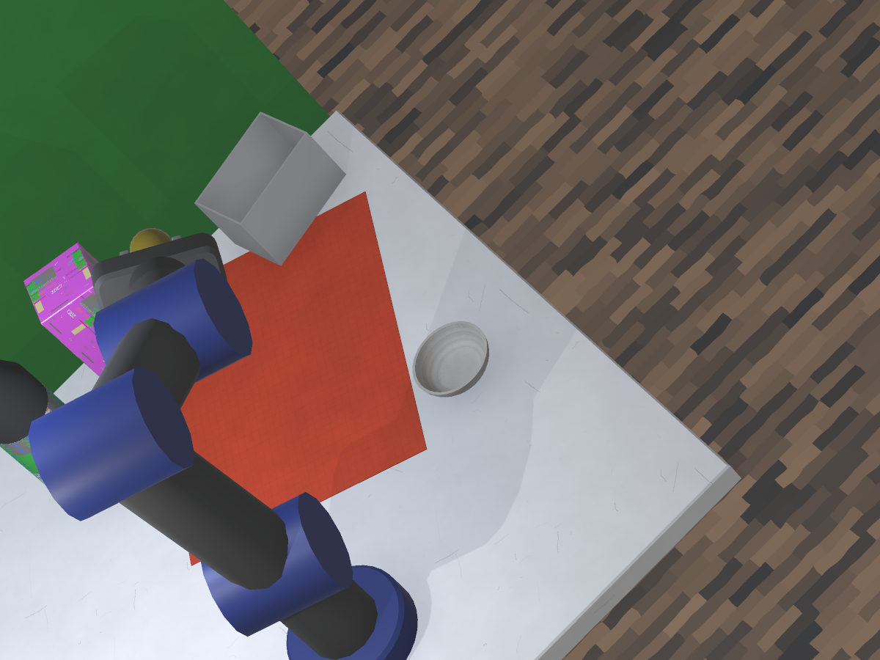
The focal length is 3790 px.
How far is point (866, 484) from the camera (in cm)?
425.8
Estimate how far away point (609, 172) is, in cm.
468.4
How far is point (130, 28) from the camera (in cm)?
430.5
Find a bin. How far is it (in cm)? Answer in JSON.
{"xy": [270, 188], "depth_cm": 394.4}
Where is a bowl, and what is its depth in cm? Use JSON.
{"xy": [451, 359], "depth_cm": 380.5}
